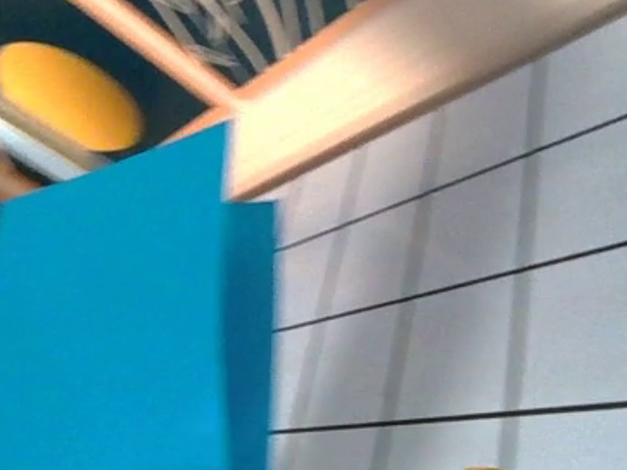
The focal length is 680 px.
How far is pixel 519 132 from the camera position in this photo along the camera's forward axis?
1.750 ft

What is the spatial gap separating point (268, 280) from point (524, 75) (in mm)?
439

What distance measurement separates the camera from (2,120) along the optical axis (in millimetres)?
826

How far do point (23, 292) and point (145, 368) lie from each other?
0.191 ft

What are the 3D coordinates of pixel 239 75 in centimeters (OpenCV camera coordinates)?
(-7.6, -16.3, 70.0)

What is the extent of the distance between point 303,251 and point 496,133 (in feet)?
0.737

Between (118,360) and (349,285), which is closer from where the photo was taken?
(118,360)

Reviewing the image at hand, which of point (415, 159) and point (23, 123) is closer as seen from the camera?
point (415, 159)

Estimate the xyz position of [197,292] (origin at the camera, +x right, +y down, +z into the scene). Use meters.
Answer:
(-0.031, 0.015, 0.179)

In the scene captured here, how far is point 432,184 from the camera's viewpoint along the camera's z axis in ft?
1.899

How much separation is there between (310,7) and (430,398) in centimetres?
35.5

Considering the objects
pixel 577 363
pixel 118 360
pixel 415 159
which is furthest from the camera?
pixel 415 159

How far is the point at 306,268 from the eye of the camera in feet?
2.160

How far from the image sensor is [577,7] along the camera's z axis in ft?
1.780

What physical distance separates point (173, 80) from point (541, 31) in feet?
1.222

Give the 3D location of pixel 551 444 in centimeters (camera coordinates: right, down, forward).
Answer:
(13.1, 11.6, 37.6)

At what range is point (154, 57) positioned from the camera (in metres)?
0.708

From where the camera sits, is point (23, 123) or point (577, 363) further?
point (23, 123)

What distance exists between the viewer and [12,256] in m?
0.215

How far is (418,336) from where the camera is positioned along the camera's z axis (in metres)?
0.497

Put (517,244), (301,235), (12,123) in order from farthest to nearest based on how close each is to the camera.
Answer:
(12,123) → (301,235) → (517,244)

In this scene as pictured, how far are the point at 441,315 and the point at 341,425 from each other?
11.2 centimetres

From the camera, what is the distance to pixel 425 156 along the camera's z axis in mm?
608
